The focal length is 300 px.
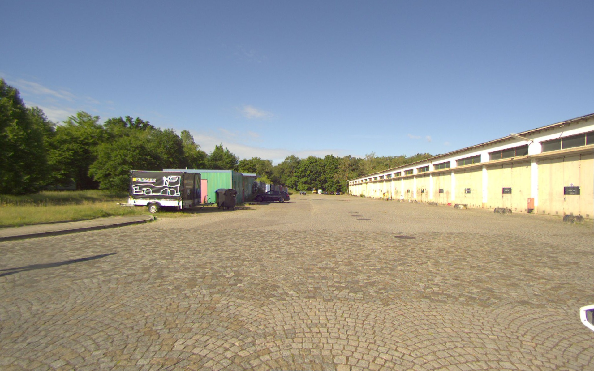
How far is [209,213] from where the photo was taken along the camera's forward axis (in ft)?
50.4

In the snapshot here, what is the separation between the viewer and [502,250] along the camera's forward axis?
24.6 feet

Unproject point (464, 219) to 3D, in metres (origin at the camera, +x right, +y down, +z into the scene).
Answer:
(8.43, 1.55, 15.51)

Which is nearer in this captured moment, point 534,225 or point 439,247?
point 439,247

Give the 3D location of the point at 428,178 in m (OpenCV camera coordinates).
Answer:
(16.81, -1.20, 39.54)

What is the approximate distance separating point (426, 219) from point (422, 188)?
29074mm

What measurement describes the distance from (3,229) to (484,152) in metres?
31.4

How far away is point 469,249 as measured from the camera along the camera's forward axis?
7.71 meters

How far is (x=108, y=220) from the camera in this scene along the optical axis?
11.9 meters

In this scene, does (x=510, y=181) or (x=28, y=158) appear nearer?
(x=510, y=181)

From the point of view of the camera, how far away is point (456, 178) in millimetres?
32460

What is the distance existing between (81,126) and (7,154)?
119 ft

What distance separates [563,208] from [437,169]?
18593 mm

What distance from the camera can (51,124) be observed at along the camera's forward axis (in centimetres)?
5509

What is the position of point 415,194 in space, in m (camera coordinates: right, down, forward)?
(17.07, 0.98, 44.91)

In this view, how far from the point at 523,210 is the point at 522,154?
4062 millimetres

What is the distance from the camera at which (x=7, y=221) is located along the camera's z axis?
10.3 metres

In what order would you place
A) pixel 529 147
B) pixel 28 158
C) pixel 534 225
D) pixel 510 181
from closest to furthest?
pixel 534 225, pixel 529 147, pixel 510 181, pixel 28 158

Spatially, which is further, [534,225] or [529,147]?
[529,147]

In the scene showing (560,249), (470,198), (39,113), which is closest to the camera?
(560,249)

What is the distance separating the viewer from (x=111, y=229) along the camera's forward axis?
1013 cm

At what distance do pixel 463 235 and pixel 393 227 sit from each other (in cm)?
256

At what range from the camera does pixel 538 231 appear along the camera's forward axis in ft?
38.1
